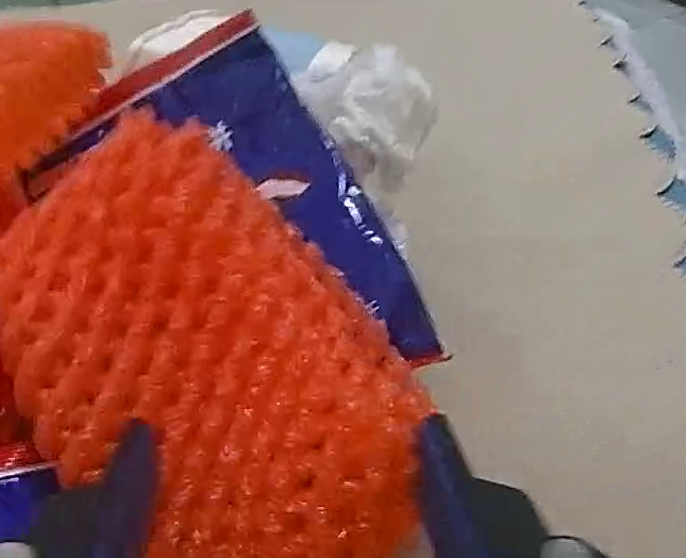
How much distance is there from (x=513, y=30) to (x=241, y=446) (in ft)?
1.047

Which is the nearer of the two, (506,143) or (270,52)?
(270,52)

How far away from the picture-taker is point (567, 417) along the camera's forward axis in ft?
0.530

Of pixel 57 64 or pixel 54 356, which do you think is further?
pixel 57 64

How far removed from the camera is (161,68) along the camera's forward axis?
0.191m

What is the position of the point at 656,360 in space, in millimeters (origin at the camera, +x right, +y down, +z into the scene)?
(90, 23, 172)

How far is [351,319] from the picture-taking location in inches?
5.04

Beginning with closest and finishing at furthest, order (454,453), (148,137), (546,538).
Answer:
1. (546,538)
2. (454,453)
3. (148,137)

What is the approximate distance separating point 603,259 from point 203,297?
0.139 meters

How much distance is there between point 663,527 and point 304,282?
10.3cm

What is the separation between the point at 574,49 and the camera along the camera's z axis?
1.076ft

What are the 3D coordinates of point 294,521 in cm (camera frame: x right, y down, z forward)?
(-0.8, 4.4, 11.2)

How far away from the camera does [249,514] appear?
0.112 m

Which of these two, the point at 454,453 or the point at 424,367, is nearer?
the point at 454,453

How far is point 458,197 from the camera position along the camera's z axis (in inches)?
9.31

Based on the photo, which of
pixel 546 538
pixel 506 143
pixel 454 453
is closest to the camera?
pixel 546 538

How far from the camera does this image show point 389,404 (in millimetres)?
119

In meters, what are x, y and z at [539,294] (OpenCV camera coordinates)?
(0.061, 0.005, 0.196)

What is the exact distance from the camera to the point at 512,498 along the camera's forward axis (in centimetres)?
9.2

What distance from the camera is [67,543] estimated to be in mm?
77

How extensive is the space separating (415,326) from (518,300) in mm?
46

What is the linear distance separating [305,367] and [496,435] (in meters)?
0.066

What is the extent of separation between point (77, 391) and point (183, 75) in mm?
112
